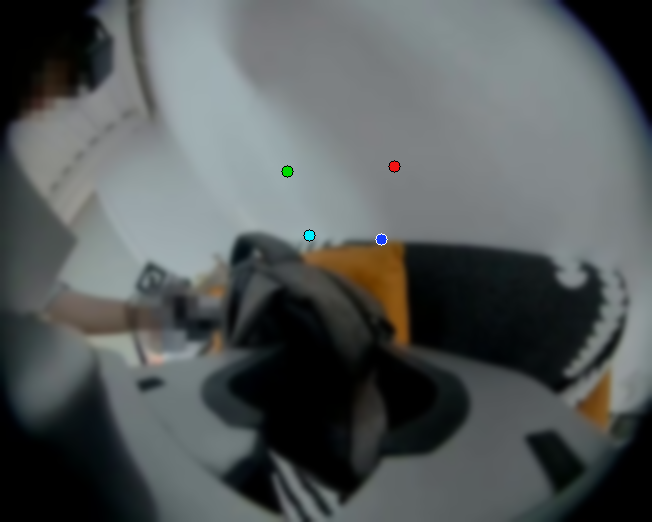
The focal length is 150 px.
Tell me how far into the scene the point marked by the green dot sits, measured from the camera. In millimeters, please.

324 millimeters.

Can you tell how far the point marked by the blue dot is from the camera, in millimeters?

284 millimeters.

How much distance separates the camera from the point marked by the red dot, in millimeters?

175 millimeters.

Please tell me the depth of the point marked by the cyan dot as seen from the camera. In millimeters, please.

472 millimeters.

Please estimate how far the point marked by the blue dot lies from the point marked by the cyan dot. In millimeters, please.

250 millimeters.

